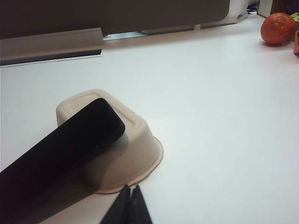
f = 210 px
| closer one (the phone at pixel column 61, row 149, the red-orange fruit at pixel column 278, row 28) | phone |
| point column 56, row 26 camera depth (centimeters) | 68.8 |
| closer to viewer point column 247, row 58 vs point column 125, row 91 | point column 125, row 91 |
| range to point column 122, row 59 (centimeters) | 57.7 |
